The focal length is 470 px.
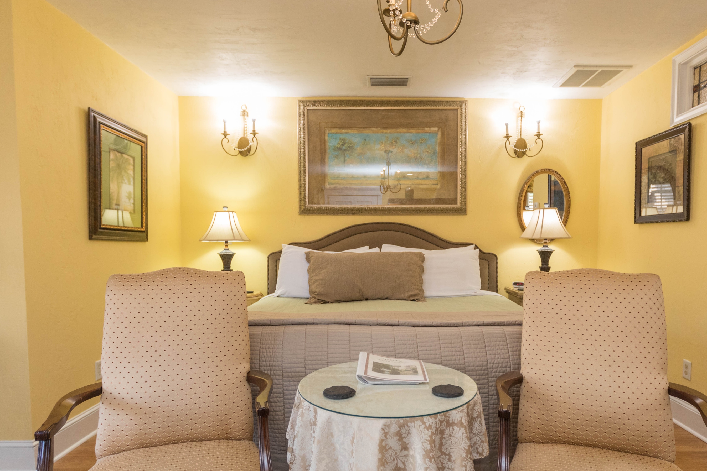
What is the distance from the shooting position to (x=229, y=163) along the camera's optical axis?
4463 mm

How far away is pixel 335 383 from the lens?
1.61 meters

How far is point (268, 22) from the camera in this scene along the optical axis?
116 inches

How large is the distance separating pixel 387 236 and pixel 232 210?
1.45 metres

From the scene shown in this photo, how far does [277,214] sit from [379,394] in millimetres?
3101

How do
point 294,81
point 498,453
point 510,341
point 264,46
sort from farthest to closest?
point 294,81
point 264,46
point 510,341
point 498,453

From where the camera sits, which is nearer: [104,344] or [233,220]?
[104,344]

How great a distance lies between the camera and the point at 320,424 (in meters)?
1.43

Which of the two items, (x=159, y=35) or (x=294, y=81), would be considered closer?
(x=159, y=35)

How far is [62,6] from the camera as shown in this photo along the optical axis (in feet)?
9.43

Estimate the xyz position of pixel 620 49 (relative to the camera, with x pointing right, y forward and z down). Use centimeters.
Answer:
(183, 320, -126)

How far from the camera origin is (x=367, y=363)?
173 cm

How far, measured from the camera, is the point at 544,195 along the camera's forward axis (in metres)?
4.29

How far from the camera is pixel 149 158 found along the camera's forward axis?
3.93 meters

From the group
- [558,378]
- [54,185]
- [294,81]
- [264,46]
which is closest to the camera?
[558,378]

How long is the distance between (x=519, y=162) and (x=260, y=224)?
2463 millimetres

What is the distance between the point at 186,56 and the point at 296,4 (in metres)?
1.19

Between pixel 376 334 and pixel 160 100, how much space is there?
3034 millimetres

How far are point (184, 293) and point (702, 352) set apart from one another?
3.00 meters

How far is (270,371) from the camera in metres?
2.10

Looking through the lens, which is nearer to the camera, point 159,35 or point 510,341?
point 510,341

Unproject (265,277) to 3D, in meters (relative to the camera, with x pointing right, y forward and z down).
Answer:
(-0.80, 4.38, 0.40)

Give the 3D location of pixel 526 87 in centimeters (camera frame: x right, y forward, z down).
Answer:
(149, 405, -125)
